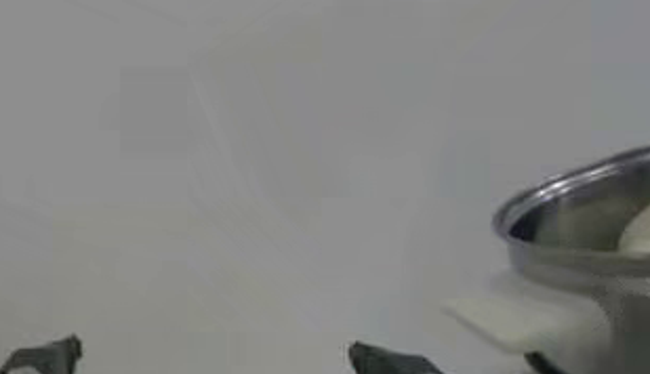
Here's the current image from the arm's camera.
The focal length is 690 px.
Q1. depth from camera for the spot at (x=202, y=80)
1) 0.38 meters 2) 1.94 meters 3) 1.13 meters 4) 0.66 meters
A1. 4

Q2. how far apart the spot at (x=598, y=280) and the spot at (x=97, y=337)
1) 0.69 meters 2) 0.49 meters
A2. 2

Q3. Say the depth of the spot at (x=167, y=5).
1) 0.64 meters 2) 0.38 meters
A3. 1

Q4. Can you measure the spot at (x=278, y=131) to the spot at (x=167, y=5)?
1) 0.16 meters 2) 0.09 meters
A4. 1

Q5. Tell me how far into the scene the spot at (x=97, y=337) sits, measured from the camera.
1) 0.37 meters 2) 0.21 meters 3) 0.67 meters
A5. 3

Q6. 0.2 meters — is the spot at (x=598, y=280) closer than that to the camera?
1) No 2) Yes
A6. 1

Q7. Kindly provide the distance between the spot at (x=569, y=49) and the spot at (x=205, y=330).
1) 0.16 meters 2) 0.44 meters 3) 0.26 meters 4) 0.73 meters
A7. 2

